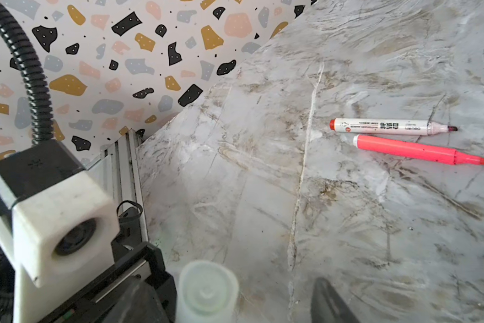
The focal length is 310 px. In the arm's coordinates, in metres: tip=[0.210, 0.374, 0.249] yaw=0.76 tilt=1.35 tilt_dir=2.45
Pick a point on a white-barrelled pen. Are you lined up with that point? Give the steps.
White-barrelled pen: pixel (390, 127)
Where the gripper would land if lowered straight down: (225, 295)
Gap right in the picture ≈ 0.096 m
Gap up in the picture ≈ 0.215 m
Picture right, in the arm's axes = (cos(yaw), sin(yaw)) = (cos(0.76), sin(0.76)) = (0.725, 0.689)
Picture up, in the arm's axes = (-sin(yaw), cos(yaw)) = (-0.689, 0.725)
Move = gap right × picture right + gap up × picture up = 0.096 × (0.725, 0.689) + 0.215 × (-0.689, 0.725) = (-0.079, 0.222) m
Goal = tip + move = (0.210, 0.374) + (-0.079, 0.222) = (0.131, 0.596) m
Length of the move = √((-0.079)² + 0.222²) = 0.236 m
Lined up (within 0.02 m)? 0.236 ≥ 0.02, so no
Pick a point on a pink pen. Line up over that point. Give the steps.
Pink pen: pixel (415, 150)
Where the gripper would land if lowered straight down: (225, 295)
Gap right in the picture ≈ 0.107 m
Gap up in the picture ≈ 0.179 m
Picture right, in the arm's axes = (cos(yaw), sin(yaw)) = (cos(0.76), sin(0.76)) = (0.725, 0.689)
Picture up, in the arm's axes = (-sin(yaw), cos(yaw)) = (-0.689, 0.725)
Move = gap right × picture right + gap up × picture up = 0.107 × (0.725, 0.689) + 0.179 × (-0.689, 0.725) = (-0.046, 0.203) m
Goal = tip + move = (0.210, 0.374) + (-0.046, 0.203) = (0.164, 0.577) m
Length of the move = √((-0.046)² + 0.203²) = 0.208 m
Lined up before moving (within 0.02 m)? 0.208 ≥ 0.02, so no
